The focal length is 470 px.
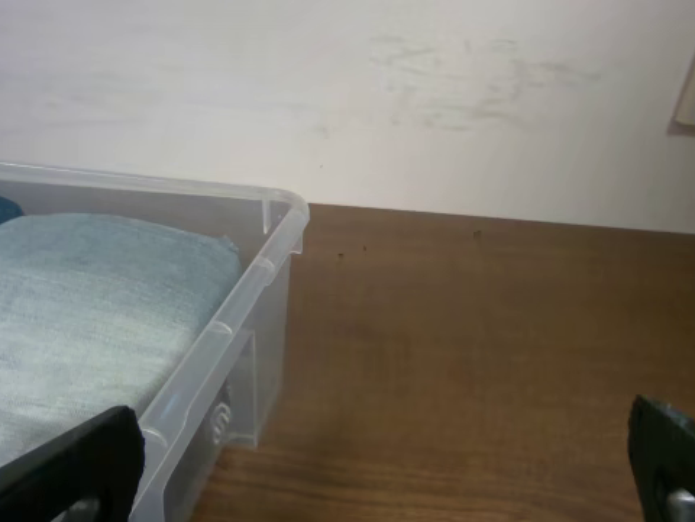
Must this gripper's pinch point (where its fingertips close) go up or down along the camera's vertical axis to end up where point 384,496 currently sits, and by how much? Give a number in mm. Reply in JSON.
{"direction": "down", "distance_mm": 100}

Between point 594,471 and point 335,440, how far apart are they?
16.3 centimetres

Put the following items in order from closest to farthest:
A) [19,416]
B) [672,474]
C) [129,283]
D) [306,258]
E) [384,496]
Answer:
1. [672,474]
2. [19,416]
3. [129,283]
4. [384,496]
5. [306,258]

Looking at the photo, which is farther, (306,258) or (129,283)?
(306,258)

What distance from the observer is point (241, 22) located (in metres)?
0.535

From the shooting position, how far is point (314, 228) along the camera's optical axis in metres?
0.569

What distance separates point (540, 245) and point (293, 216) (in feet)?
1.269

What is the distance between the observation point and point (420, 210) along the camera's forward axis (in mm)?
630

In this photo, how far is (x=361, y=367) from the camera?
1.179 feet

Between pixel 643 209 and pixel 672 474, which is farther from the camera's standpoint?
pixel 643 209

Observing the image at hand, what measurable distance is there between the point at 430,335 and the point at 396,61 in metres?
0.327

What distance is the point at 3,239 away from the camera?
10.41 inches

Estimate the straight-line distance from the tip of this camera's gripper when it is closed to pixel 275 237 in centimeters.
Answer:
17.3

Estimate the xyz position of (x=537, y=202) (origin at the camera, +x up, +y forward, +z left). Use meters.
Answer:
(0.077, 0.609, -0.251)

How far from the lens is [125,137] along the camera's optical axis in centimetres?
61.4

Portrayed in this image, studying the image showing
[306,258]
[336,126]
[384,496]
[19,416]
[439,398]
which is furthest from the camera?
[336,126]

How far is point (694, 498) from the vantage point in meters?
0.070

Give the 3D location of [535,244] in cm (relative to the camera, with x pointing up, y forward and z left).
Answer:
(2.0, 56.1, -22.8)

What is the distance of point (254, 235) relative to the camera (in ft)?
1.029

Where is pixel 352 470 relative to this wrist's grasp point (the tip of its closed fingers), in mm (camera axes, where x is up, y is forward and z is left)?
(-91, 187, 0)

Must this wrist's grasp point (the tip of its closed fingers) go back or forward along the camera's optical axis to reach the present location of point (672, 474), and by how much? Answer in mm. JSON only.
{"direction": "back", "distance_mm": 21}

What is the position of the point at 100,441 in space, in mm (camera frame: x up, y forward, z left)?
(-30, 79, 41)

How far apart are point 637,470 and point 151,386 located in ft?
0.595

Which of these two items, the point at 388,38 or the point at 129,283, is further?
the point at 388,38

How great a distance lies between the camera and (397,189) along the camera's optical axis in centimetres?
61.9

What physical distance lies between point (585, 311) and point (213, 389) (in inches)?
15.04
